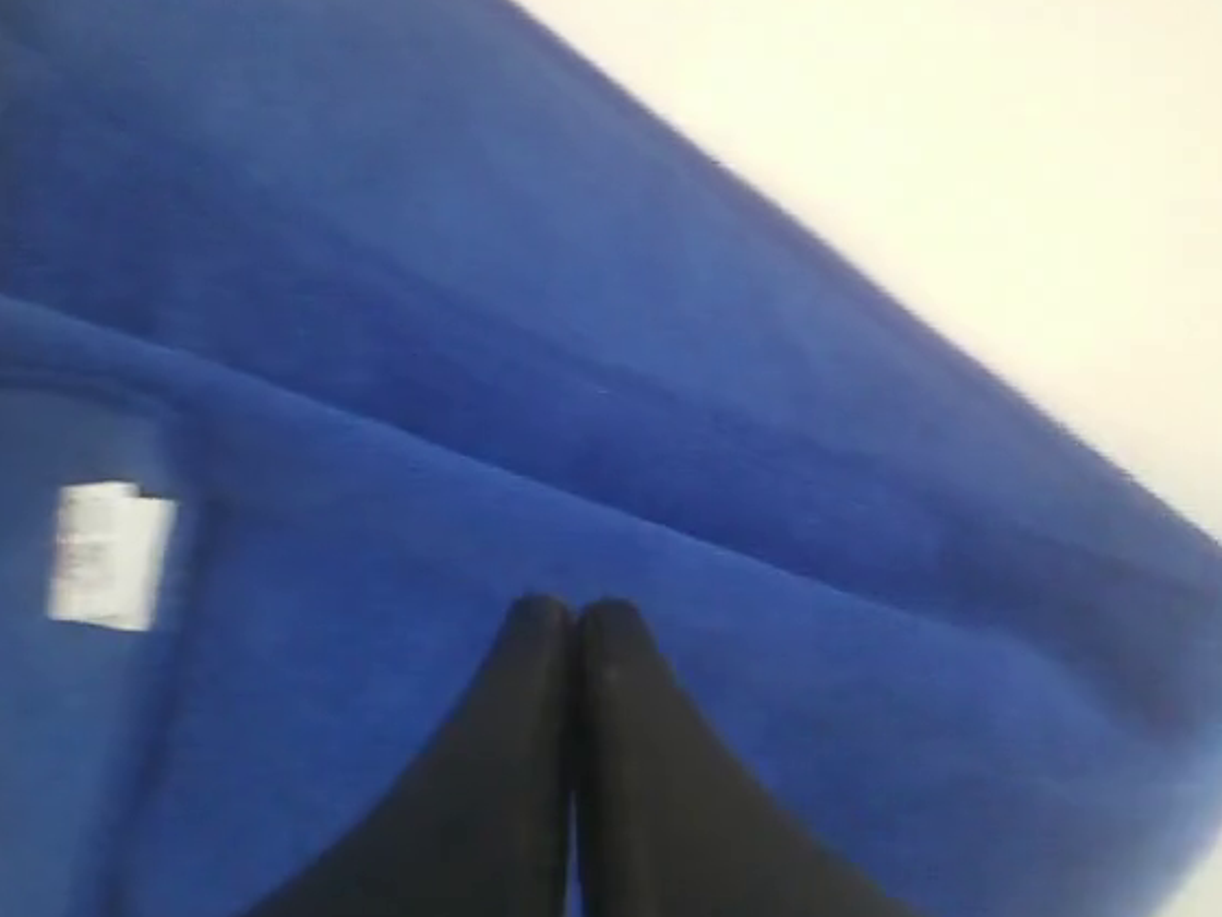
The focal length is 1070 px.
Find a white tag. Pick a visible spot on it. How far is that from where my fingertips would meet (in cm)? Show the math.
Where the fingertips would meet: at (563, 684), depth ≈ 12.0 cm
White tag: at (114, 531), depth ≈ 21.5 cm
Forward = object depth - fingertip depth = 21.5 - 12.0 = 9.5 cm
Right of the fingertips ≈ -9.0 cm
Down from the fingertips ≈ -0.5 cm
Straight-line distance = √(forward² + right² + down²) = √(9.5² + (-9.0)² + (-0.5)²) = 13.1 cm
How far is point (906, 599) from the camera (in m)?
0.198
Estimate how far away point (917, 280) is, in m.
0.204
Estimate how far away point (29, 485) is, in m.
0.218
